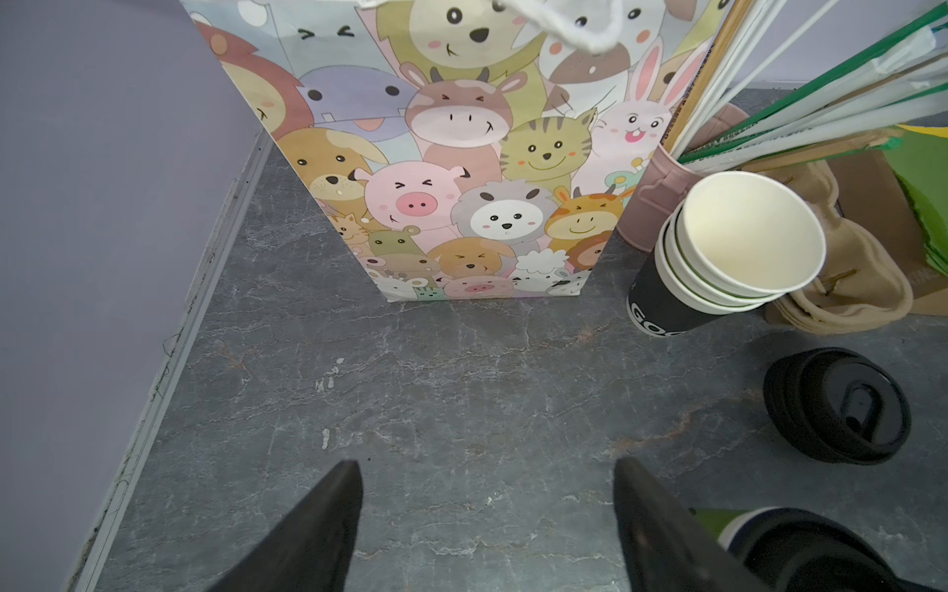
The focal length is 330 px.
For someone behind the camera facing the same way, is the top cup at (752, 241) on their right-hand side?
1) yes 2) no
1
Pulling the top cup at (752, 241) toward the side edge of the photo it's closest to: right or left?
1) left 2) right
2
